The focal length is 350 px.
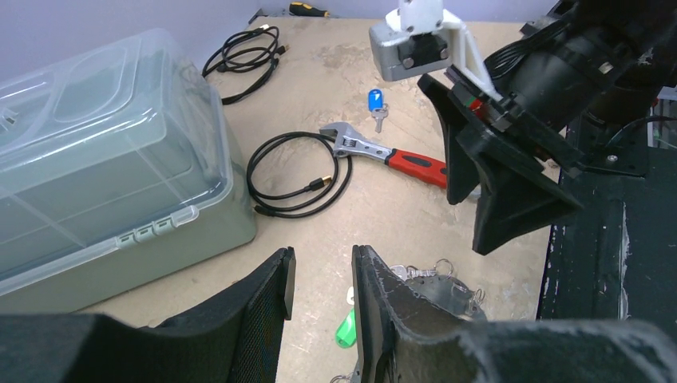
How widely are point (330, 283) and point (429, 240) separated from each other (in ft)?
0.402

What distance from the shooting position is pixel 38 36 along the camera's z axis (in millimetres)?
525

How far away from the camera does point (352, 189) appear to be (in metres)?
0.464

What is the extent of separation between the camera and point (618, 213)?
1.196 feet

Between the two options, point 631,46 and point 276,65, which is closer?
point 631,46

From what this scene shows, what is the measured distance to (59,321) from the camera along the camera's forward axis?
0.035 m

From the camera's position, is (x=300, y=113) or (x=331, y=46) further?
(x=331, y=46)

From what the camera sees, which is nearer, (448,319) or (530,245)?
(448,319)

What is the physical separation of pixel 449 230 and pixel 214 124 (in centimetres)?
30.5

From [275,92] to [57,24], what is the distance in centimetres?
35.2

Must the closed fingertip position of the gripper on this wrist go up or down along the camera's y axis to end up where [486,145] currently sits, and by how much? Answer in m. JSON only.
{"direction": "up", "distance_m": 0.051}

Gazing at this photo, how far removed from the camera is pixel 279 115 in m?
0.599

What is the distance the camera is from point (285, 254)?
0.436 ft

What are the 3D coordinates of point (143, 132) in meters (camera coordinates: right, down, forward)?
(-0.169, -0.051, 0.290)

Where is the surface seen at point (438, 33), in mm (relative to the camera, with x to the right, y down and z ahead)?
(50, -84, 180)

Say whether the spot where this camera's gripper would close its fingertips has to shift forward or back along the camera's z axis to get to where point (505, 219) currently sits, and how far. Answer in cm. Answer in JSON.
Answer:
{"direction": "forward", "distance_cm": 9.8}

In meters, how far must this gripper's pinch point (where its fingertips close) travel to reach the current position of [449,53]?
0.126

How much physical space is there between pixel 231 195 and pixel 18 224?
18.6 cm

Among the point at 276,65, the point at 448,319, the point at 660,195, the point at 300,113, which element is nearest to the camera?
the point at 448,319

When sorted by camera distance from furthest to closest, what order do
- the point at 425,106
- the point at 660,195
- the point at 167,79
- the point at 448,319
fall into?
the point at 425,106, the point at 660,195, the point at 167,79, the point at 448,319

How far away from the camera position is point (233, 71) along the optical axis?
0.720m

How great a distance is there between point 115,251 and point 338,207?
251mm

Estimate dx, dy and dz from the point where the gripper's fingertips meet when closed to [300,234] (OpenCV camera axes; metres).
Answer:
(-0.046, 0.029, 0.289)

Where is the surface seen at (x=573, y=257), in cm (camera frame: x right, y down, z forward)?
(23.6, 6.6, 34.9)

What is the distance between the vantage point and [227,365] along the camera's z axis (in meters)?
0.069

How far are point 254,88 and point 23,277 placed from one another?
0.451 metres

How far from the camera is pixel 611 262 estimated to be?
1.102 ft
